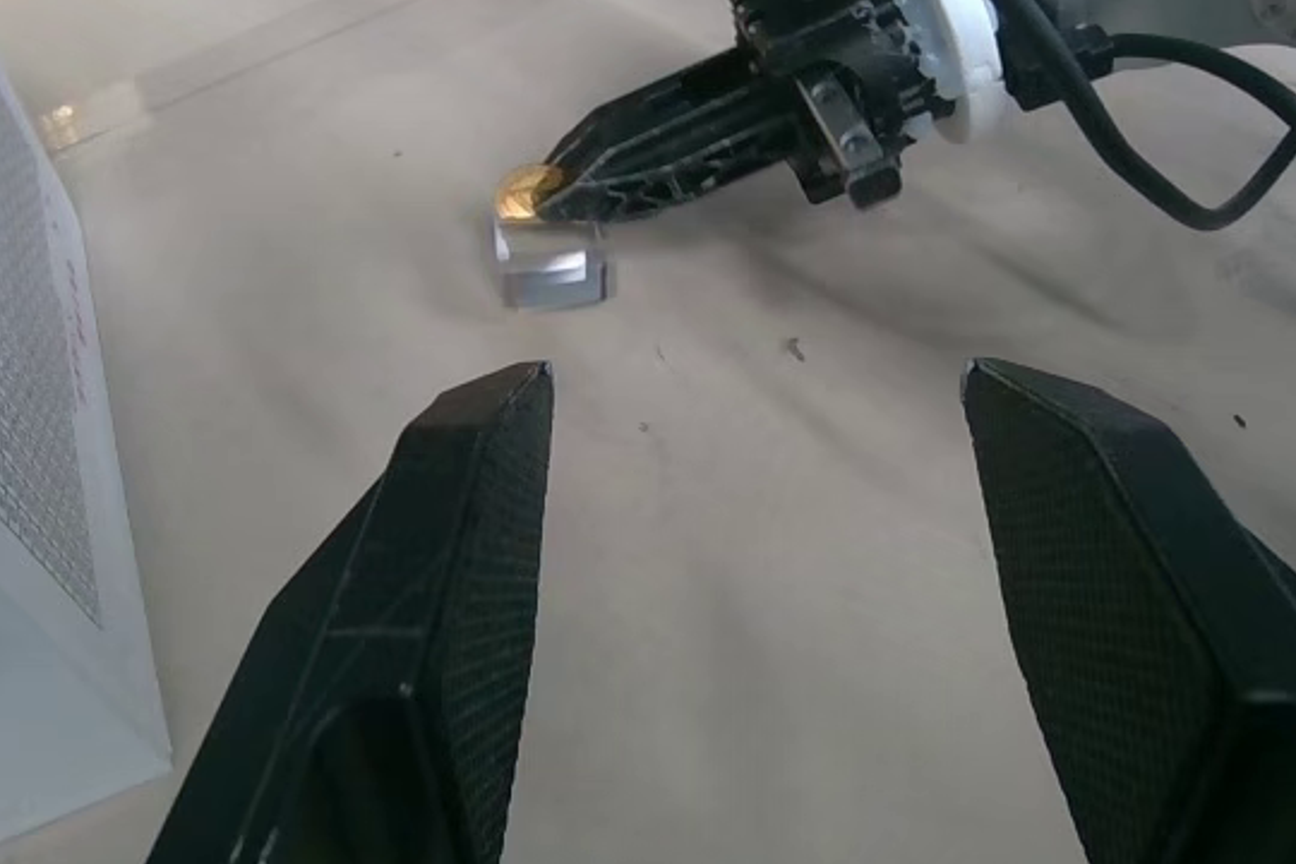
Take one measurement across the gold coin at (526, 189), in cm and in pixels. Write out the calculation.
Real size ≈ 1.9 cm
Edge pixels: (504, 219), (545, 166)
Apparent size = √((545 − 504)² + (219 − 166)²) = 67 px
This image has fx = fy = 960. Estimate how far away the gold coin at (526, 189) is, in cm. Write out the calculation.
Depth = focal length × real size / apparent size = 960 × 1.9 / 67 = 27.2 cm
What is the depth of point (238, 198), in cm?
29.9
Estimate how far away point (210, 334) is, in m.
0.265
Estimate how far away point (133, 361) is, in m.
0.257
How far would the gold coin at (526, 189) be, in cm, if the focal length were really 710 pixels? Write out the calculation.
Depth = focal length × real size / apparent size = 710 × 1.9 / 67 = 20.1 cm
